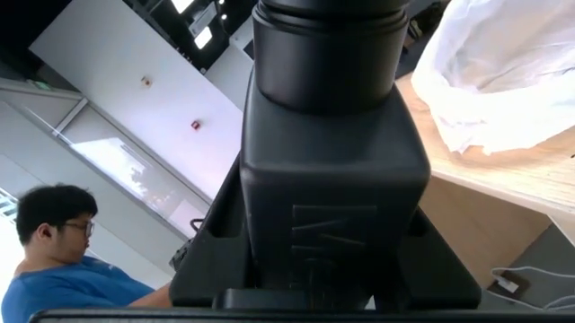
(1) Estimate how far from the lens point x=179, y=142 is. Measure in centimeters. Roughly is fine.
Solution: Around 363 centimeters.
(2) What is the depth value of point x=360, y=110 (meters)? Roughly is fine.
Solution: Around 0.07 meters.
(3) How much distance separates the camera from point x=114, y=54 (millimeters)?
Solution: Around 3362 millimeters.
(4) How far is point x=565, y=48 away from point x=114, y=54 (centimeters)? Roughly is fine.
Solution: Around 396 centimeters.
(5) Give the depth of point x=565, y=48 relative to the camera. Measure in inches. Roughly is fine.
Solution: Around 15 inches.
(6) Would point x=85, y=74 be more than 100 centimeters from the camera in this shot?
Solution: Yes.
